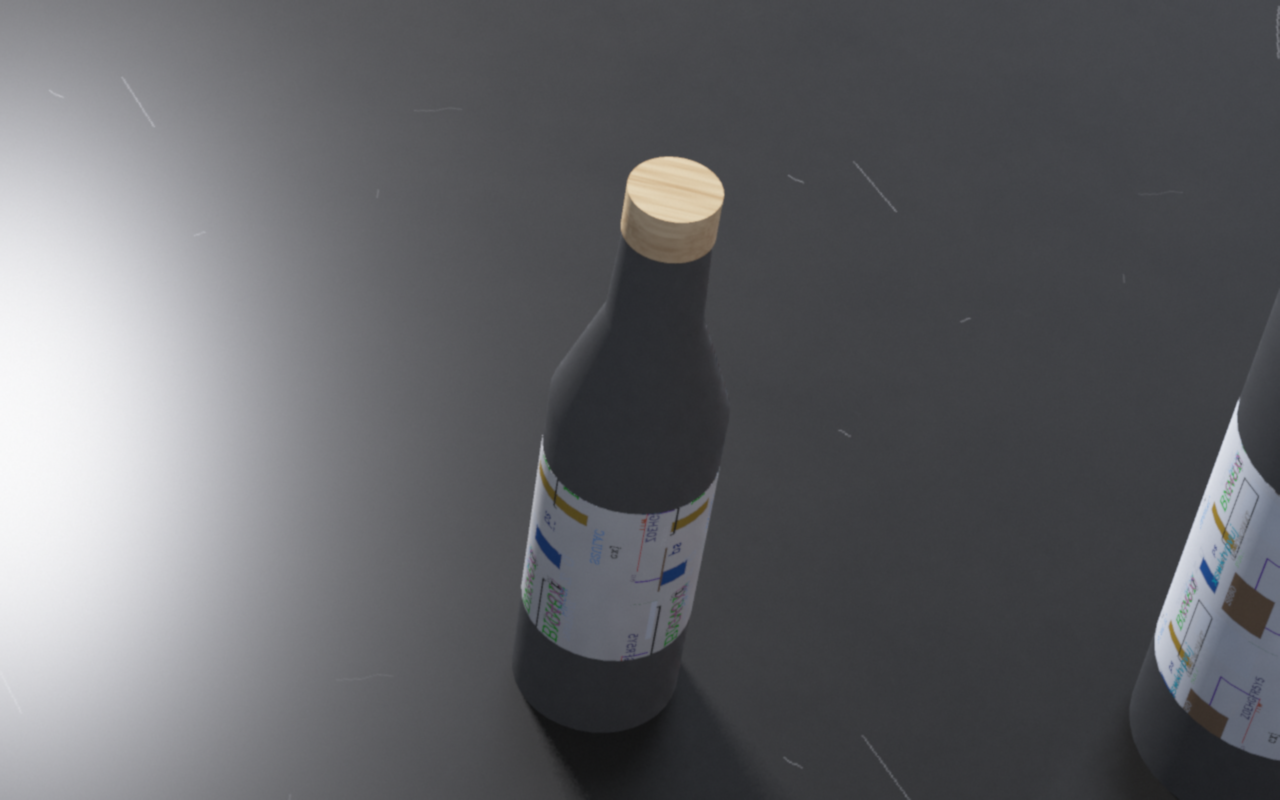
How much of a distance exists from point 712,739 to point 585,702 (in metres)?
0.049

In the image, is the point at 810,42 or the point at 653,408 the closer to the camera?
the point at 653,408

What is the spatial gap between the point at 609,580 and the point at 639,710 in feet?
0.245

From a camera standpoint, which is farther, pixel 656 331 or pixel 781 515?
pixel 781 515

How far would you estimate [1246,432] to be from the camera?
1.022 metres

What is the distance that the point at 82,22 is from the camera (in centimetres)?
134.5

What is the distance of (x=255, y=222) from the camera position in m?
1.271

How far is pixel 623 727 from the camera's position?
3.639 feet

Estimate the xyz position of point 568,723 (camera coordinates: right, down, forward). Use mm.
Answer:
(-25, 114, 1107)

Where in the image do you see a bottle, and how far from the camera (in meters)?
(627, 470), 1.012 meters

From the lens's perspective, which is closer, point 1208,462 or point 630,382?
point 630,382

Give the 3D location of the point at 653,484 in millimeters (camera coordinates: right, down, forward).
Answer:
(4, 27, 1017)

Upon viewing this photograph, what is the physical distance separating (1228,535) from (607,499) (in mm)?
207

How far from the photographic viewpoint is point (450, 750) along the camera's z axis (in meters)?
1.095

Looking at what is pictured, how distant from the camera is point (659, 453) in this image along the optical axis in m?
1.009

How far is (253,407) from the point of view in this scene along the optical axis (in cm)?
119.9

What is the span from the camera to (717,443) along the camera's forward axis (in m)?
1.024

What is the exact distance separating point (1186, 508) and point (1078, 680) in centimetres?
10.5
